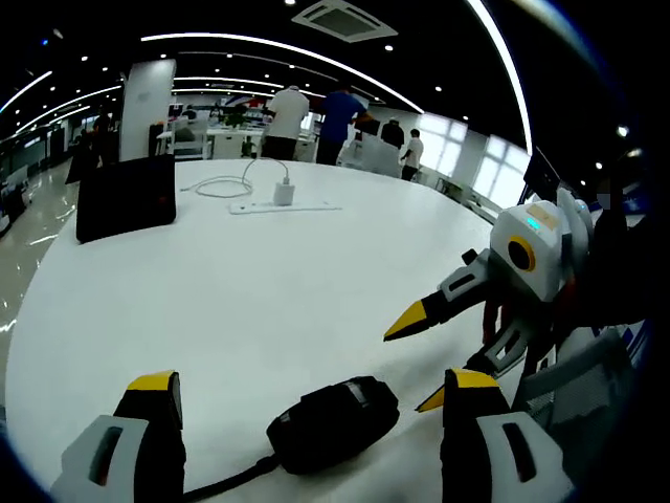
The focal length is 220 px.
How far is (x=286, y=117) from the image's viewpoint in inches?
93.57

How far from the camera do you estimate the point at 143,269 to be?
241 millimetres

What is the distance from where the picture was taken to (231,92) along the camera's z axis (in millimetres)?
4681

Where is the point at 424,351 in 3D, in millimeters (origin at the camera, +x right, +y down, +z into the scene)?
(128, 109, 246)

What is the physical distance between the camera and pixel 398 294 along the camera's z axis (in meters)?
0.333

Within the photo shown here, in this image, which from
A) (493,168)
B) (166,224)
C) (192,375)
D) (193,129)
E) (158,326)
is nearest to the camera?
(192,375)

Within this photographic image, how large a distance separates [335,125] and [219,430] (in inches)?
111.00

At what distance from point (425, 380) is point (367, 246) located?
28.8 cm

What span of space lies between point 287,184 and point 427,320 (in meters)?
0.428

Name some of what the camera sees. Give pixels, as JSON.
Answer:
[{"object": "thin black cord", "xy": [225, 483]}]

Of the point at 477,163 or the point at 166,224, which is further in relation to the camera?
the point at 477,163

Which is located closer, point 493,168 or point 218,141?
point 218,141

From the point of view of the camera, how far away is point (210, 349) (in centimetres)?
18.9

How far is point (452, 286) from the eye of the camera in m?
0.175

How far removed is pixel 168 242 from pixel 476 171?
6.091 metres

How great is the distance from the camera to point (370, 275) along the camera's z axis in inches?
14.16

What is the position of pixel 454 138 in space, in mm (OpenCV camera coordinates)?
(3487, -3330, 4421)

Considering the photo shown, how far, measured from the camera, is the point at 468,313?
1.091 ft
